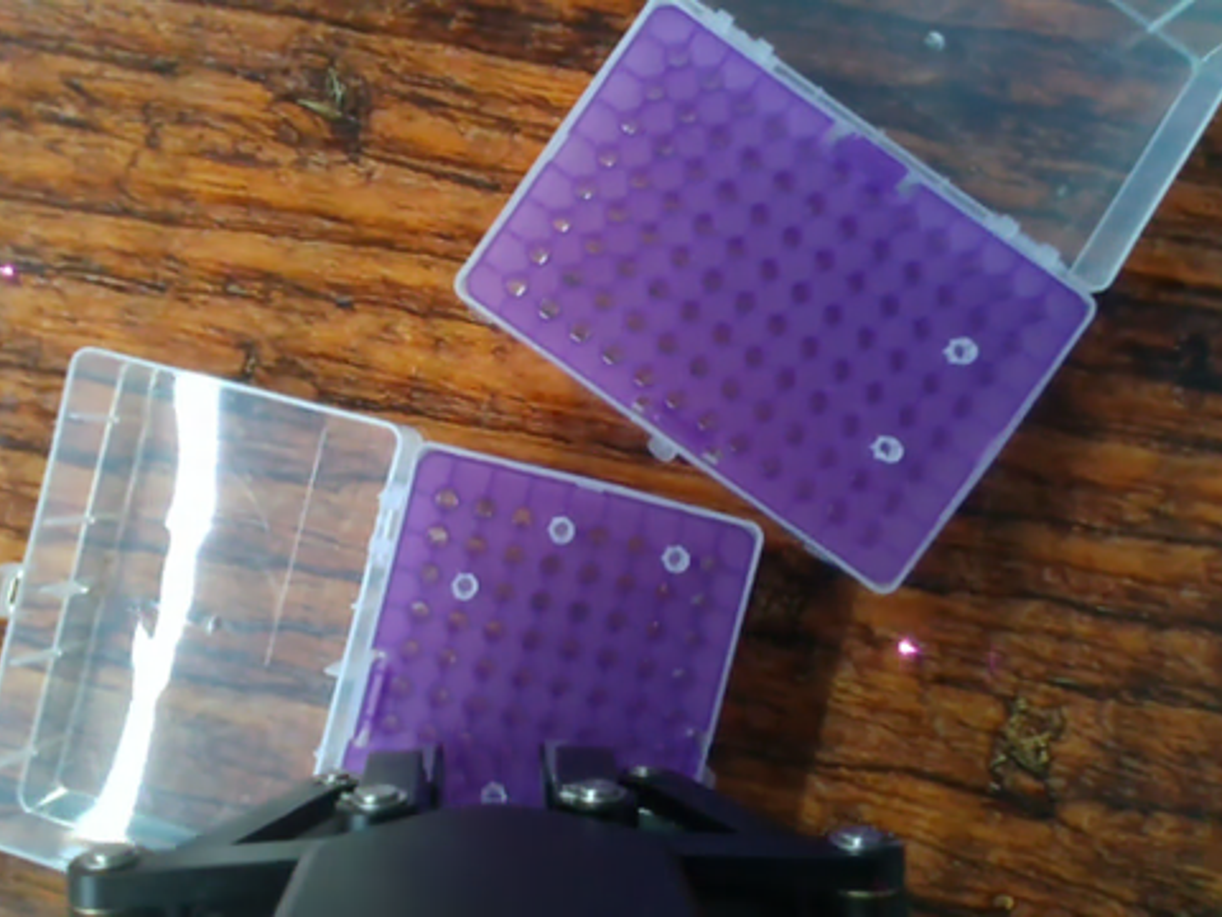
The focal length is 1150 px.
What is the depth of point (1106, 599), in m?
0.306
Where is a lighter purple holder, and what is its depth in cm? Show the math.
Position in the image: (742, 266)
Endpoints: (558, 136), (992, 458)
Span in pixels = sqrt((992 - 558)^2 + (458 - 136)^2) = 540 px
Real span: about 12.1 cm
Distance = focal length * real span / span in pixels = 1150 * 12.1 / 540 = 25.8 cm
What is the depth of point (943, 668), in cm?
30.6
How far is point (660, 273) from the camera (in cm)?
25.9
